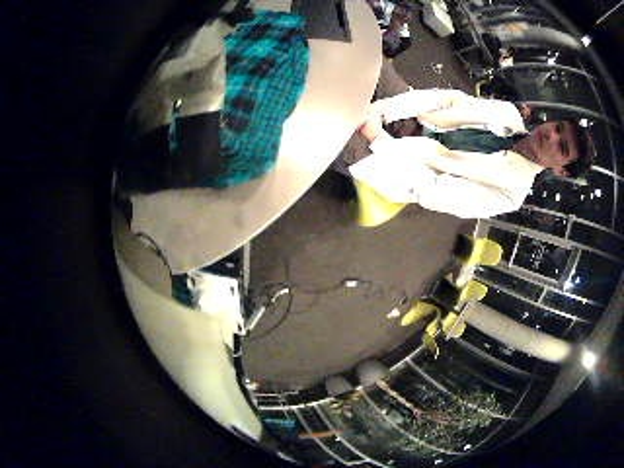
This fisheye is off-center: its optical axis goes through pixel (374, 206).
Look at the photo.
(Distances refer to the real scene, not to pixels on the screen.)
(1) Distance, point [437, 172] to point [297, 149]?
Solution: 0.45 m
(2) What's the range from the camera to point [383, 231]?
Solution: 1.35 m
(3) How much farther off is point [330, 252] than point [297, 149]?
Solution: 0.88 m
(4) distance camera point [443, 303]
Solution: 2.02 m
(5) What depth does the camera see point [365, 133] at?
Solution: 0.45 m
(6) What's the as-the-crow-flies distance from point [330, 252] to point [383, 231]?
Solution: 0.52 m
